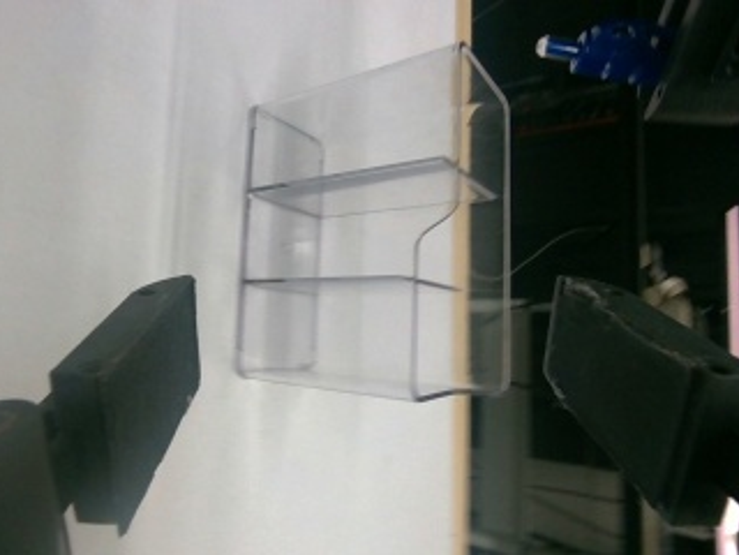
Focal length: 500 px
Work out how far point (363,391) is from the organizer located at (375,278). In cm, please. 4.1 cm
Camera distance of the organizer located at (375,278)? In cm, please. 18.3 cm
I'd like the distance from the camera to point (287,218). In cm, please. 21.0 cm
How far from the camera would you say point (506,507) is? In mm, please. 1619 mm
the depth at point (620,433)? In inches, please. 3.2 in
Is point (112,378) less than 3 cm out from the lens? no
